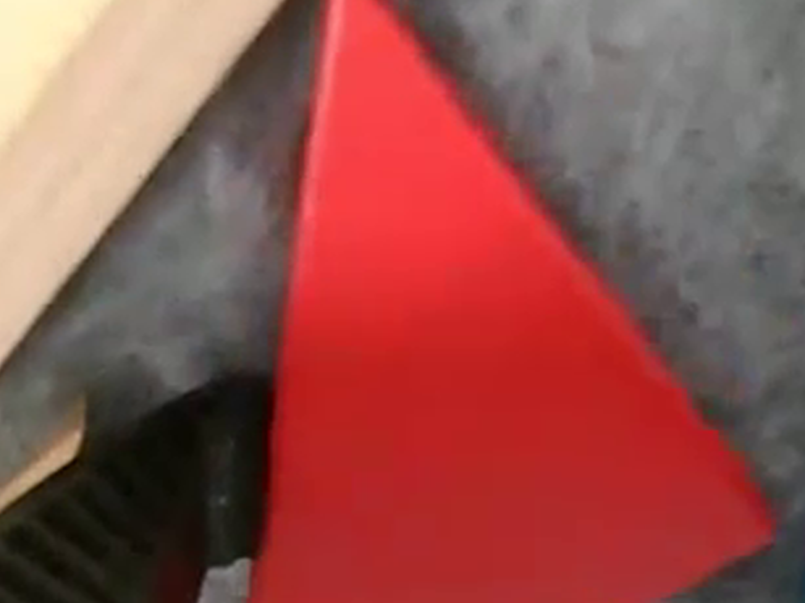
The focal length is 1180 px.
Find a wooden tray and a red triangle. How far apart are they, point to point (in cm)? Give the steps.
Wooden tray: pixel (140, 103), depth ≈ 9.4 cm
Red triangle: pixel (481, 352), depth ≈ 10.4 cm
Gap across the image ≈ 3.5 cm
Depth gap = 10.4 - 9.4 = 1.0 cm
Straight-line distance = sqrt(gap across the image^2 + depth gap^2) = sqrt(3.5^2 + 1.0^2) = 3.6 cm
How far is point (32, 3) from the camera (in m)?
0.097
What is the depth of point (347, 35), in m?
0.093
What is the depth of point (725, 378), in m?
0.115
